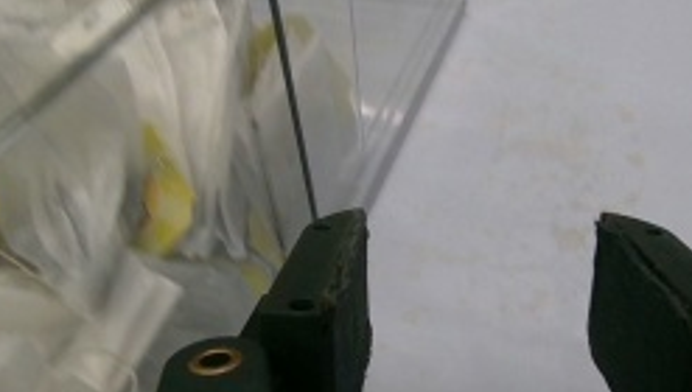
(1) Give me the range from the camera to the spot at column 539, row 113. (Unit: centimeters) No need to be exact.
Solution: roughly 24 cm
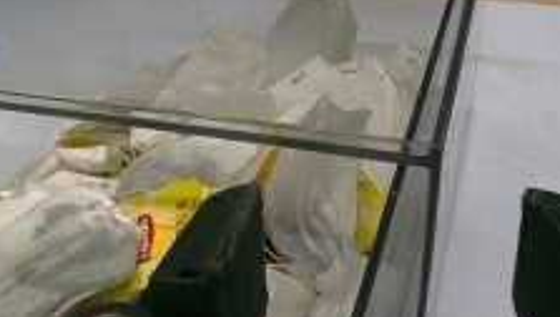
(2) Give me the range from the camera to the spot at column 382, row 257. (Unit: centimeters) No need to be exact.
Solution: roughly 8 cm
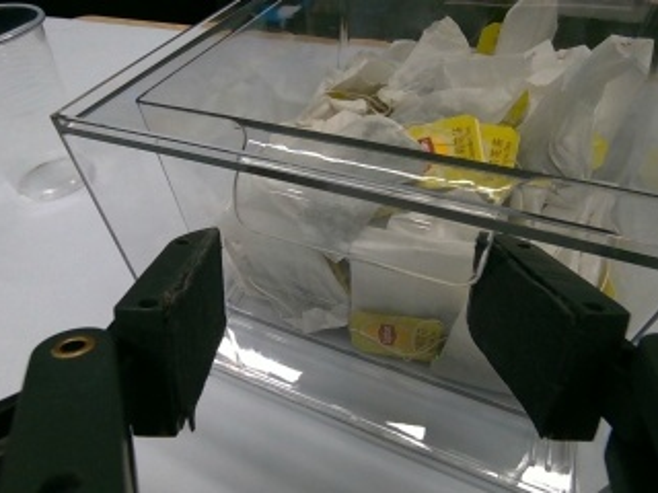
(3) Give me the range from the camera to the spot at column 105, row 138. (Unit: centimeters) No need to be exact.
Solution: roughly 10 cm
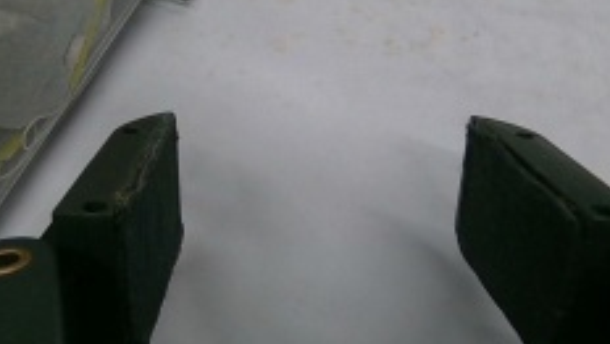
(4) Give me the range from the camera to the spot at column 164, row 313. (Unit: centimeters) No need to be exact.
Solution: roughly 11 cm
